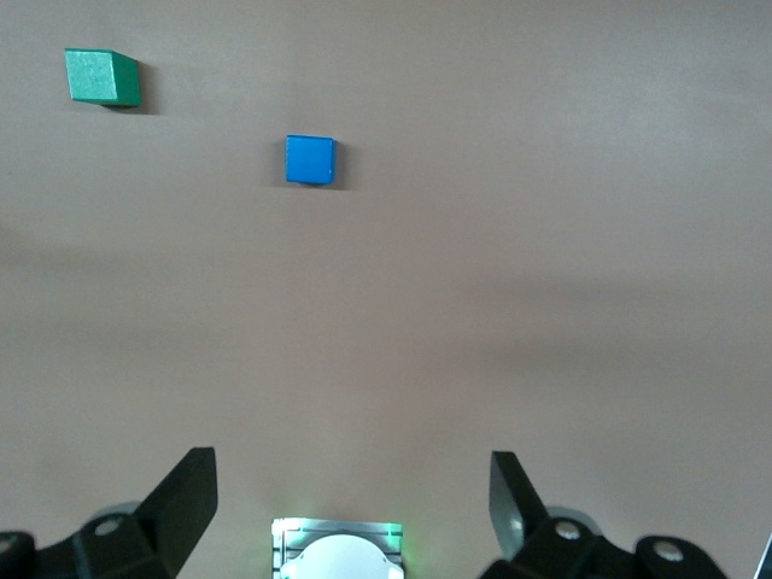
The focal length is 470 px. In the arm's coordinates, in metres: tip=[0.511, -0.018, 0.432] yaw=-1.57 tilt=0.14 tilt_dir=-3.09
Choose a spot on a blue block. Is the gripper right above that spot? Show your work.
Blue block: at (309, 153)
Going straight down, the gripper lands at: (374, 251)
Gap right in the image ≈ -0.067 m
Gap up in the image ≈ 0.117 m
Image right, in the arm's axes = (cos(yaw), sin(yaw)) = (cos(-1.57), sin(-1.57)) = (0.001, -1.000)
Image up, in the arm's axes = (-sin(yaw), cos(yaw)) = (1.000, 0.001)
Move = gap right × image right + gap up × image up = -0.067 × (0.001, -1.000) + 0.117 × (1.000, 0.001) = (0.117, 0.067) m
Target = tip + move = (0.511, -0.018) + (0.117, 0.067) = (0.628, 0.049) m
Length of the move = √(0.117² + 0.067²) = 0.135 m
Lined up (within 0.02 m)? 0.135 ≥ 0.02, so no
